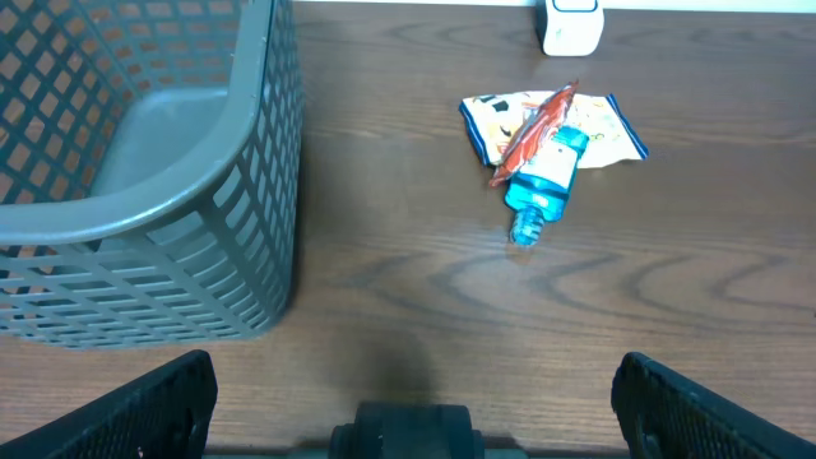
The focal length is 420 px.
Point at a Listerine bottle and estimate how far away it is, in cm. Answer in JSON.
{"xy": [537, 198], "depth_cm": 47.3}
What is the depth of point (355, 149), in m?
0.550
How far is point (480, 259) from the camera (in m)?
0.467
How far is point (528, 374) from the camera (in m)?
0.401
